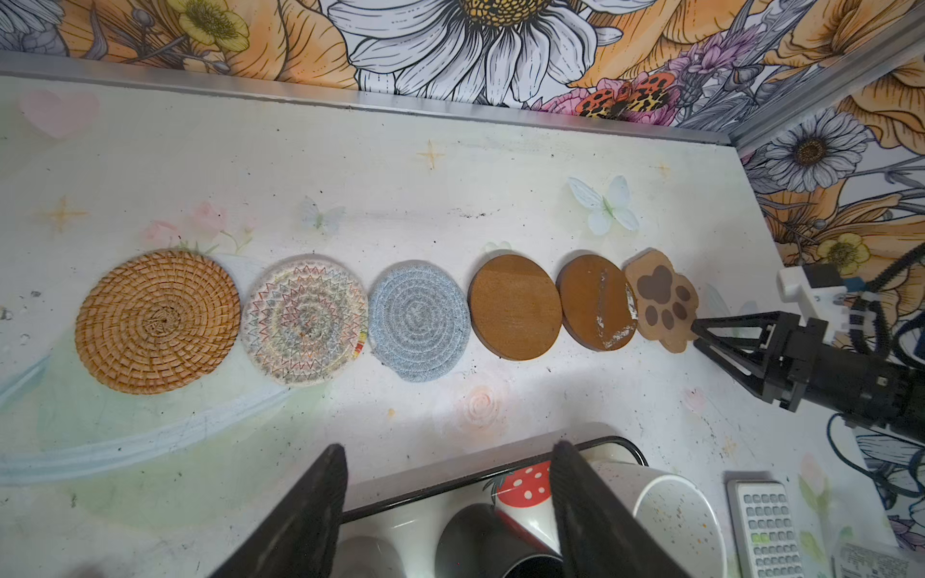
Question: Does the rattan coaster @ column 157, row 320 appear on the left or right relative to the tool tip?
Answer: left

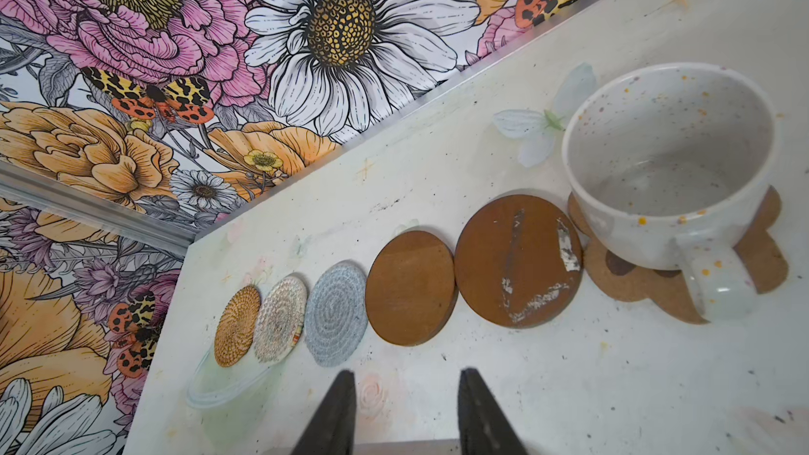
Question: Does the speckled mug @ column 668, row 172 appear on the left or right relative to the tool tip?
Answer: right

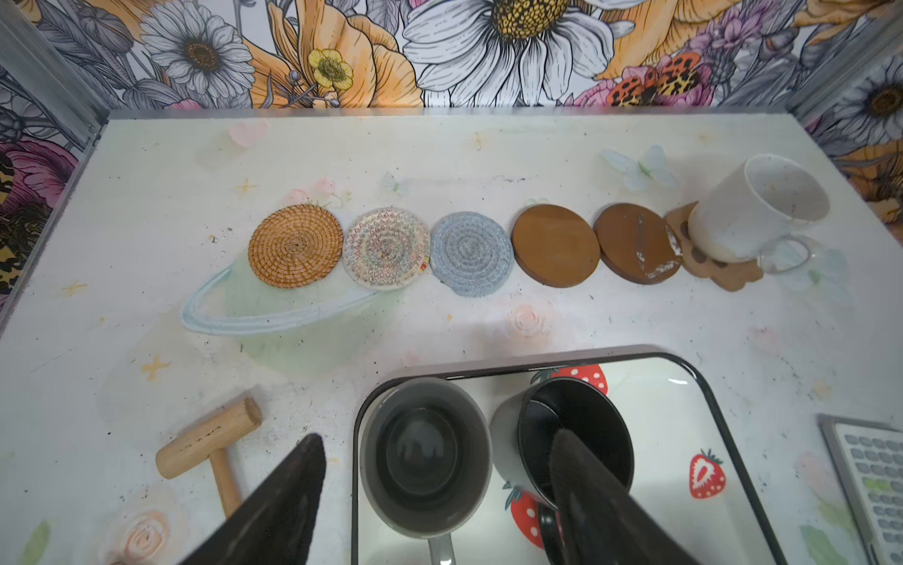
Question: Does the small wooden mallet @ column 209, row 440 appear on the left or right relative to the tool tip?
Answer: left

